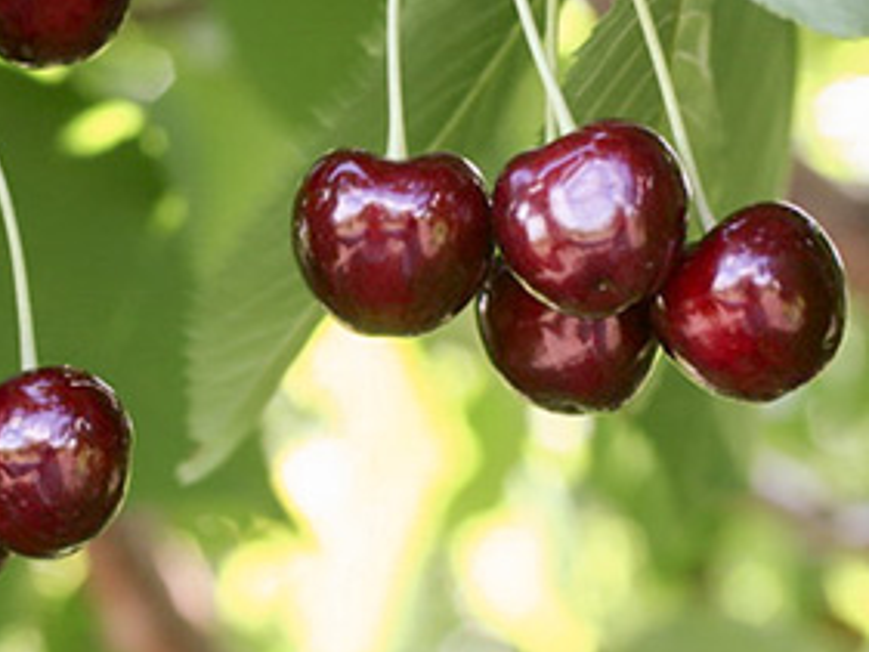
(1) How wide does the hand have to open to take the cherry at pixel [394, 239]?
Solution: 2.4 centimeters
